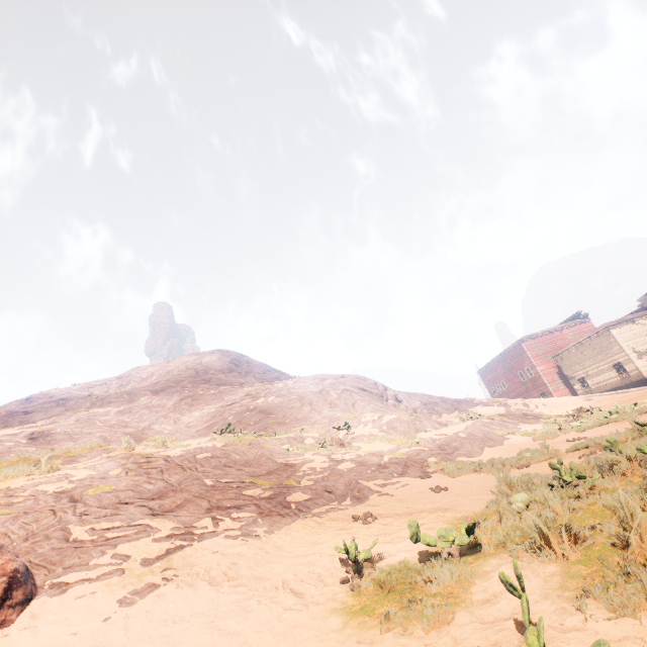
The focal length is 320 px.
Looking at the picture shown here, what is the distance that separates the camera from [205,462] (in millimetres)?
9578

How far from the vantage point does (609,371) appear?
1510 inches

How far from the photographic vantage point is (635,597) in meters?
1.98

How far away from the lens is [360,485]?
30.1 feet

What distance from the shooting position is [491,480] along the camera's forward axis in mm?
8156

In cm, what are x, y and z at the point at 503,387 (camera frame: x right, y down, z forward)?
(3136, 1116, 5622)

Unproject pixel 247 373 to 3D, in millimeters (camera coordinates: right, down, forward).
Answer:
(-8855, 5806, 37531)

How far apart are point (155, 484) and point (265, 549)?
3975 millimetres

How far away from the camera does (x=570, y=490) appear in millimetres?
4688

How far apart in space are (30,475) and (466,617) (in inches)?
399

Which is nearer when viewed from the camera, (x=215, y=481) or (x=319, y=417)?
(x=215, y=481)

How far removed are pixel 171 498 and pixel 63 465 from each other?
4.38m

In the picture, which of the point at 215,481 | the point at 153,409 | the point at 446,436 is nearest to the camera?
the point at 215,481

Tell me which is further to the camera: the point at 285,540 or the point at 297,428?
the point at 297,428

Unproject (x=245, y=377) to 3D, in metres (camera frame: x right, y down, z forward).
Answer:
(-8.74, 6.03, 36.09)

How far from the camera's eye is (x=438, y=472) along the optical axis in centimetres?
1062

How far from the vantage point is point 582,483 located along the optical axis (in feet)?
15.6

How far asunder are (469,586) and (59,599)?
5.02m

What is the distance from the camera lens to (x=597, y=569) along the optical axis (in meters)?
2.62

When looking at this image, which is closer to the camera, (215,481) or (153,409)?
(215,481)

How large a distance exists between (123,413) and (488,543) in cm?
2468

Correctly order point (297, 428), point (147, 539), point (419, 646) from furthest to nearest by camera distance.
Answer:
point (297, 428) → point (147, 539) → point (419, 646)

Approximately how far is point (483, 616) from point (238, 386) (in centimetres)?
3039
